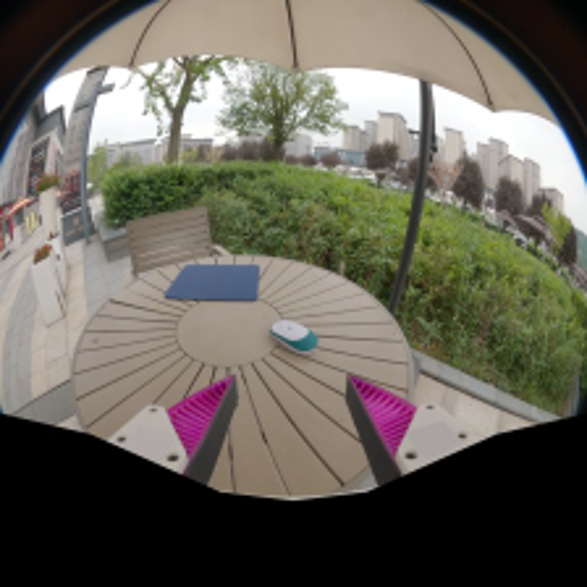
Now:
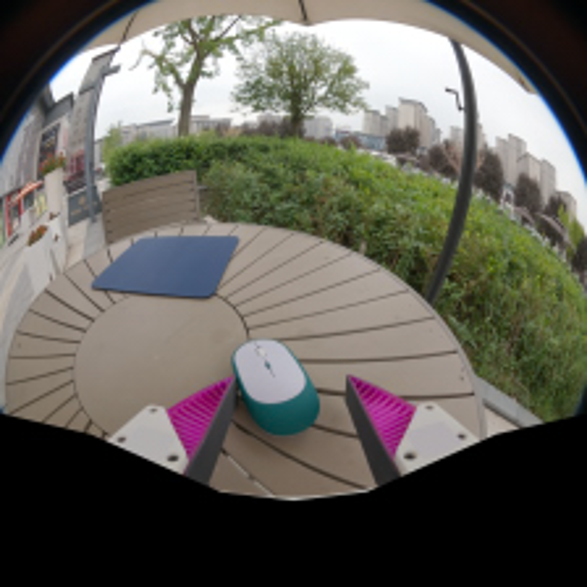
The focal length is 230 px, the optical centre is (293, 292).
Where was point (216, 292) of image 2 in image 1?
[257, 298]
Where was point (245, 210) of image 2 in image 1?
[237, 236]
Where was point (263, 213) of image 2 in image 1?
[253, 238]
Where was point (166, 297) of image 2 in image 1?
[228, 301]
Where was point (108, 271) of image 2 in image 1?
[174, 286]
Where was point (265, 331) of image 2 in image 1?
[289, 314]
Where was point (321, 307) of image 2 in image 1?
[315, 303]
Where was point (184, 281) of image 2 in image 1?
[236, 293]
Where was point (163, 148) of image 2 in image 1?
[158, 174]
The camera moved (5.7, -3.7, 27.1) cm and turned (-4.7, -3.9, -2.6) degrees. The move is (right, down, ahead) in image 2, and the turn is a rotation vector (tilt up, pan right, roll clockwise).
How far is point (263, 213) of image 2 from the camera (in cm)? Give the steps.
Match in image 1: (253, 238)
Lens distortion: small
Without the rotation = (253, 238) rotated by (4.7, 3.9, 2.6) degrees = (271, 217)
Disparity in x = 271 - 263 = 8 px, too small to triangulate
Depth ≈ 221.8 cm
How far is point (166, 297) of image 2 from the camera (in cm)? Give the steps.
Match in image 1: (228, 301)
Lens distortion: too large to triangulate
Depth ≈ 29.3 cm
